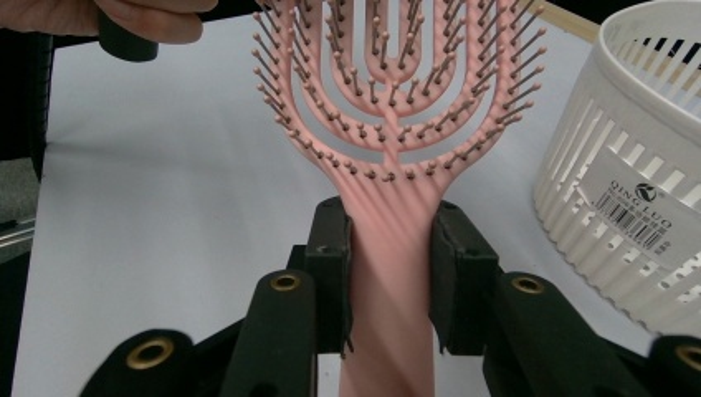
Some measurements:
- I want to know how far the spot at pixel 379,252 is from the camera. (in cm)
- 8 centimetres
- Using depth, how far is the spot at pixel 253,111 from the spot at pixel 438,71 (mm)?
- 246 millimetres
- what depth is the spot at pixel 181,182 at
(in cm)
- 25 centimetres
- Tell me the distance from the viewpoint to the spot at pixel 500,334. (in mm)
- 66 millimetres
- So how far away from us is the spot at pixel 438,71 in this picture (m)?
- 0.08 metres
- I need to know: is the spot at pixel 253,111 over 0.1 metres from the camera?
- yes
